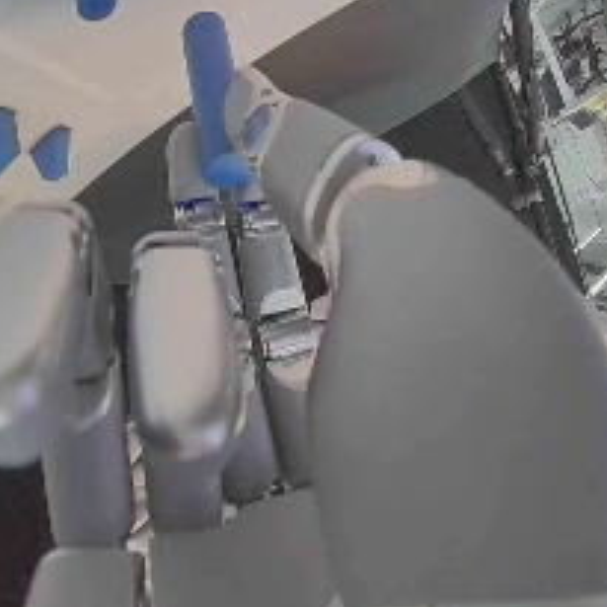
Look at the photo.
Prompt: Give me the direct distance from point 401,119 to point 371,28. I need it in meters.
Response: roughly 0.35 m

Prompt: Give me the direct distance from point 445,10 to point 484,128. I need it in meters.
Response: roughly 0.38 m

Prompt: Give me the direct distance from point 410,13 to point 472,116. I need it in meters.
Response: roughly 0.41 m

Prompt: Tell me if point 454,42 is beyond 0.2 m from the camera. Yes or no?
Response: yes

Prompt: how far away is point 472,116 from the camera in this shot
I need it in meters.
Response: roughly 0.62 m

Prompt: Of point 401,119 and point 371,28, which one is farther from the camera?
Response: point 401,119

